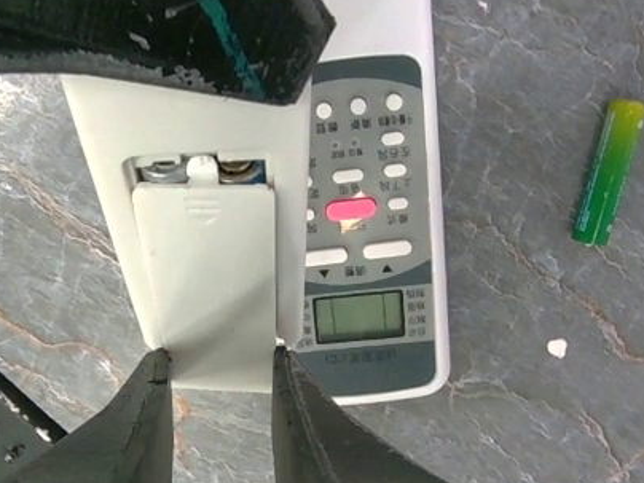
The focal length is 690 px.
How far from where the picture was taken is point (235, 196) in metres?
0.114

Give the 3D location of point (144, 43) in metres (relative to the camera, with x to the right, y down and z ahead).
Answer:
(-0.021, -0.023, 0.080)

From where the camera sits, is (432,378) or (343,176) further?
(432,378)

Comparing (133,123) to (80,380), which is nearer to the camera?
(133,123)

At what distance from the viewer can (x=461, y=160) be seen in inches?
8.72

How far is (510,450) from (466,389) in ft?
0.097

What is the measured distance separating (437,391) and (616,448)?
6.7cm

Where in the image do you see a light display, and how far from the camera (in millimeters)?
(359,318), 216 millimeters

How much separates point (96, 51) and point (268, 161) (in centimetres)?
3.6

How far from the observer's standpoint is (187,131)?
0.332 feet

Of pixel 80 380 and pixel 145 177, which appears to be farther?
pixel 80 380

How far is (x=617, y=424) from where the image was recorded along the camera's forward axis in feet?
0.818

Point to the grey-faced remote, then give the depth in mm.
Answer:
[376,219], 208 mm

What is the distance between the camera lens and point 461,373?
0.791 feet

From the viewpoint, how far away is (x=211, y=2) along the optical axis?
0.078 meters

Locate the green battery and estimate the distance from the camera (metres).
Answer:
[608, 171], 0.216 metres

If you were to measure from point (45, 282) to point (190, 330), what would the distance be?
0.113 m

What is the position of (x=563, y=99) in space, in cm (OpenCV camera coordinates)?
(7.1, -4.2, 21.9)

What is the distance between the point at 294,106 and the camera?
0.100 meters

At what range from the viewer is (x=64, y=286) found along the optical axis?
0.737 feet
